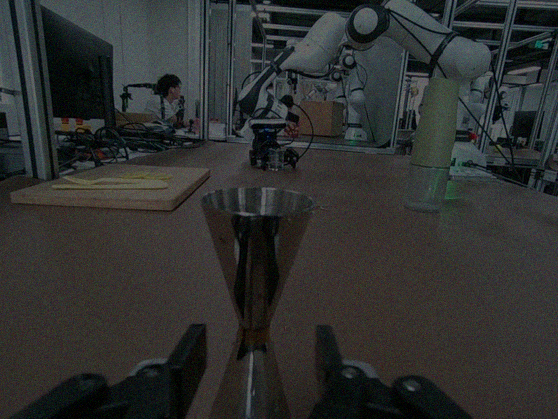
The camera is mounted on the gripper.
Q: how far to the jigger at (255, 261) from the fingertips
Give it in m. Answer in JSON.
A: {"result_m": 0.065}
